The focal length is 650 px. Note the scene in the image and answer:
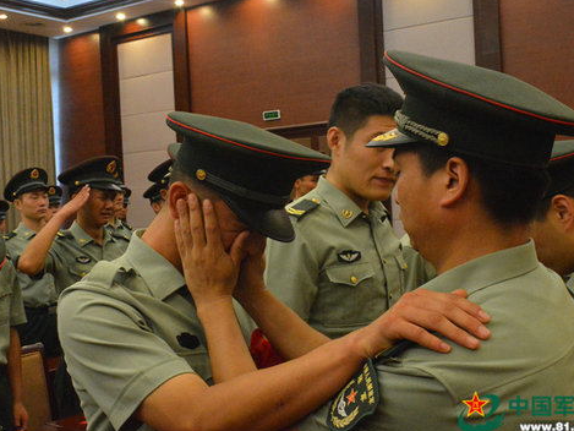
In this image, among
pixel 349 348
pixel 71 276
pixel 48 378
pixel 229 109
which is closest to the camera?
pixel 349 348

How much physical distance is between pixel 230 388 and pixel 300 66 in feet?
25.0

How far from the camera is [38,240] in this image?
4.37m

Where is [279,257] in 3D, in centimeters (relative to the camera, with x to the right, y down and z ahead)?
(-3, 15, 228)

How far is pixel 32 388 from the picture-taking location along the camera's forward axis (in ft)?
11.1

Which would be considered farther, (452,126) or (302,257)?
(302,257)

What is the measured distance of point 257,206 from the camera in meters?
1.41

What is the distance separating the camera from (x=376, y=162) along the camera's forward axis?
2441mm

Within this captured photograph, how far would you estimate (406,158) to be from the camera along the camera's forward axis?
120cm

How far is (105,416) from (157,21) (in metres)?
8.91

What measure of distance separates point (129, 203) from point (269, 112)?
265 cm

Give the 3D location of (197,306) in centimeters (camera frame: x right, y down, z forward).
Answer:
(-18, 19, 134)

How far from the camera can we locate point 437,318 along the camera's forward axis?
1.04 meters

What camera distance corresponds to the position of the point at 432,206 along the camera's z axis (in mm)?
1152

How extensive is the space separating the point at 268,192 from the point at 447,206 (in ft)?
1.45

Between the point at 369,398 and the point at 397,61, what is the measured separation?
0.61m

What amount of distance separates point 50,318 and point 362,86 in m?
3.37

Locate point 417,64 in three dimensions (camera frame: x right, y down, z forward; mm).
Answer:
(240, -277, 1193)

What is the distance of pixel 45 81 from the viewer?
414 inches

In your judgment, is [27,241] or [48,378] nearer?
[48,378]

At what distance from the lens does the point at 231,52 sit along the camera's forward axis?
8938 millimetres

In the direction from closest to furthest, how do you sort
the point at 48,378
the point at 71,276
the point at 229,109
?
the point at 48,378
the point at 71,276
the point at 229,109

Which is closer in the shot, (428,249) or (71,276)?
(428,249)
